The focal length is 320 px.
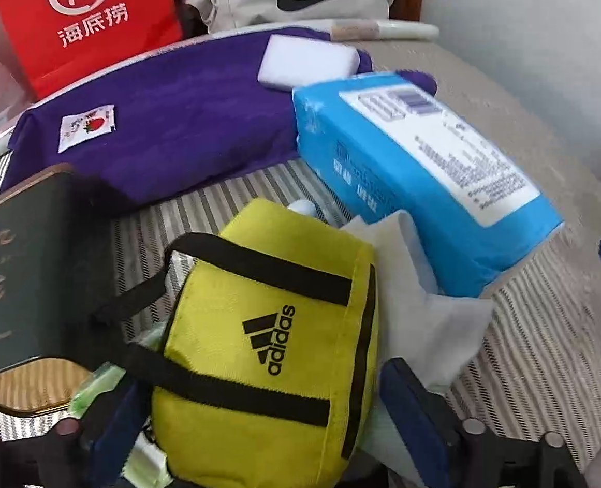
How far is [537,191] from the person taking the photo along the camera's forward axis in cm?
13.7

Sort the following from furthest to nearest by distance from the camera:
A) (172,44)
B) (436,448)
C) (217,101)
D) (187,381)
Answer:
(172,44), (217,101), (187,381), (436,448)

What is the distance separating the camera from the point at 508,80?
17.80 inches

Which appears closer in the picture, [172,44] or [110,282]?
[110,282]

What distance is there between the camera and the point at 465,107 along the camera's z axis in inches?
11.98

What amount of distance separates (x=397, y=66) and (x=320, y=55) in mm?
177

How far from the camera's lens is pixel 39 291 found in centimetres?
9.2

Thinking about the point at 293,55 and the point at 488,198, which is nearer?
the point at 488,198

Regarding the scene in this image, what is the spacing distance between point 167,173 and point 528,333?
0.246 m

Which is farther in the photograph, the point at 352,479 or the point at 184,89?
the point at 184,89

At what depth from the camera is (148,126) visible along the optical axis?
9.81 inches

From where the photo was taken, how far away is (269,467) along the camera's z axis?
0.081 metres

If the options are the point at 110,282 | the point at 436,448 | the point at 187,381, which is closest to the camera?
the point at 436,448

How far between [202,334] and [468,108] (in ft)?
1.180

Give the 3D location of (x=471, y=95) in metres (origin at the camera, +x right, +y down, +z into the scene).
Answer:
(0.220, -0.192, 0.330)

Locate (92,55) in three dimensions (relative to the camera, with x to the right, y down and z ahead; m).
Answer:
(-0.267, -0.265, 0.304)

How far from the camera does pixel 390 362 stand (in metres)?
0.101

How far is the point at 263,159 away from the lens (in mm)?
216

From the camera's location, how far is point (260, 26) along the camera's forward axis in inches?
13.36

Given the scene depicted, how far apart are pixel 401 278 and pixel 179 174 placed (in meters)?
0.146

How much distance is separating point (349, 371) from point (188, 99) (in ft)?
0.923

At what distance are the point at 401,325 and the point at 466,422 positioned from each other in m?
0.049

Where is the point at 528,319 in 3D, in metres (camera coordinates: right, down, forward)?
(0.145, 0.042, 0.159)
